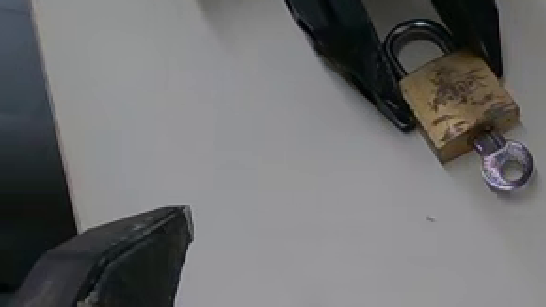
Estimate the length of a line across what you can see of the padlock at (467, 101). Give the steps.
Physical size ~ 2.6 cm
Opposite edges: (420, 131), (500, 81)
Size in pixels = sqrt((500 - 420)**2 + (131 - 81)**2) = 94 px
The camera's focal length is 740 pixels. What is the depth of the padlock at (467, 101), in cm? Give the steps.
Depth = focal length * physical size / size in pixels = 740 * 2.6 / 94 = 20.5 cm
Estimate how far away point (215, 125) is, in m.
0.205
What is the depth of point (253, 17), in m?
0.219
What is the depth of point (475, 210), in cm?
18.8
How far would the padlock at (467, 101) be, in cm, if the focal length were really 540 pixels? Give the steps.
Depth = focal length * physical size / size in pixels = 540 * 2.6 / 94 = 14.9 cm
